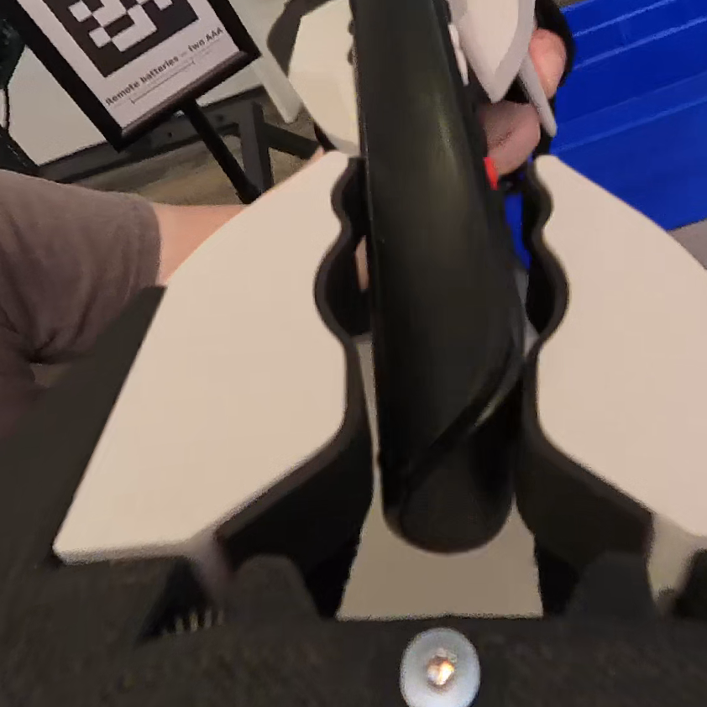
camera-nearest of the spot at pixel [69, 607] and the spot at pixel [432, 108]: The spot at pixel [69, 607].
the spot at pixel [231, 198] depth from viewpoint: 256.7cm.
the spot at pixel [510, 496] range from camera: 9.5cm.
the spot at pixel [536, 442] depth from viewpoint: 7.4cm.
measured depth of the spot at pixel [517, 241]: 41.7cm.
